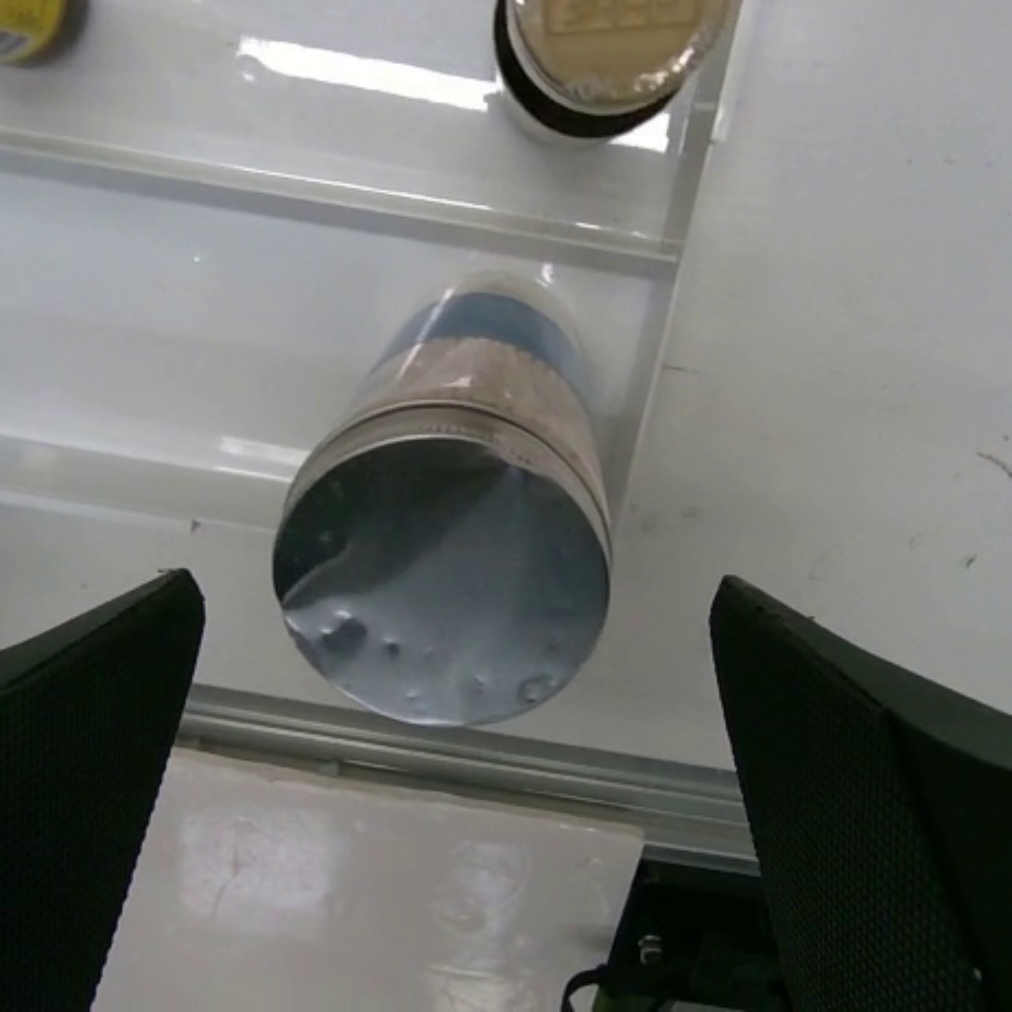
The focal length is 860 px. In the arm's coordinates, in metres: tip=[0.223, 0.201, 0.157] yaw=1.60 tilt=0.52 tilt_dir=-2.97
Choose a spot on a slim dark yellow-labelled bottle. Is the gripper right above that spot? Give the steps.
Slim dark yellow-labelled bottle: pixel (1, 12)
Where the gripper would land: (454, 595)
Offset right in the image ≈ -0.124 m
Offset up in the image ≈ 0.106 m
Image right, in the arm's axes = (cos(yaw), sin(yaw)) = (cos(1.60), sin(1.60)) = (-0.029, 1.000)
Image up, in the arm's axes = (-sin(yaw), cos(yaw)) = (-1.000, -0.029)
Move = offset right × image right + offset up × image up = -0.124 × (-0.029, 1.000) + 0.106 × (-1.000, -0.029) = (-0.102, -0.127) m
Goal = tip + move = (0.223, 0.201) + (-0.102, -0.127) = (0.121, 0.074) m
Distance to move = √((-0.102)² + (-0.127)²) = 0.163 m
Lined up (within 0.02 m)? 0.163 ≥ 0.02, so no
